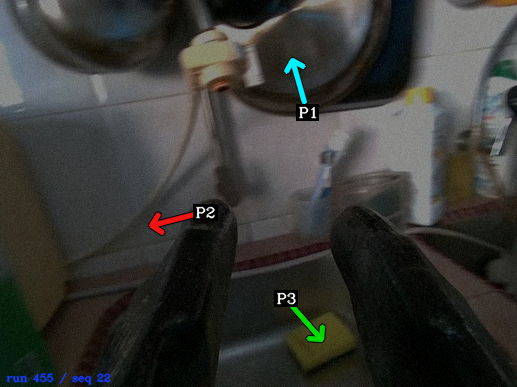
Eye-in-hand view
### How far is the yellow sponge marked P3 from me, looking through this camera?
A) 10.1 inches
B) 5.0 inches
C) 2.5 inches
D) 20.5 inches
D

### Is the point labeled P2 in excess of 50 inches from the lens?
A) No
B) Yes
A

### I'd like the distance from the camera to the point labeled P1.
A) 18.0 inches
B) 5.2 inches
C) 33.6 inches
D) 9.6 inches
A

